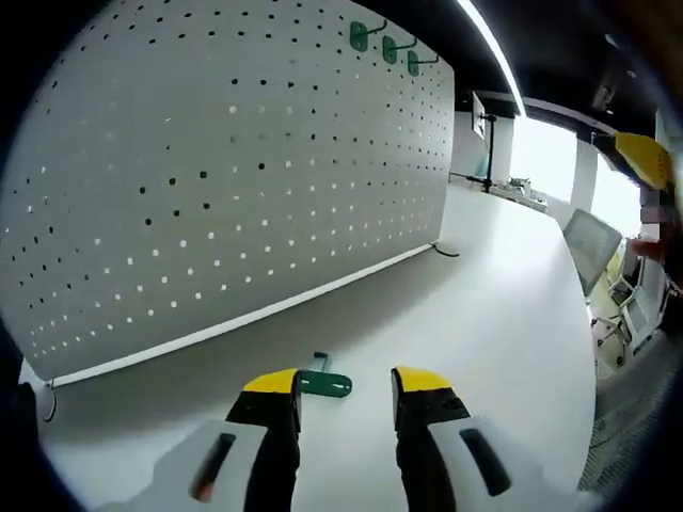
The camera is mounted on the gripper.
camera depth of the tabletop near (470, 320): 233mm
camera depth of the loose green hook assembly near (323, 382): 147mm
camera depth of the point at (304, 116): 171mm
camera depth of the mounting plate near (235, 171): 156mm
camera depth of the point at (345, 430): 127mm
camera depth of the point at (270, 138): 162mm
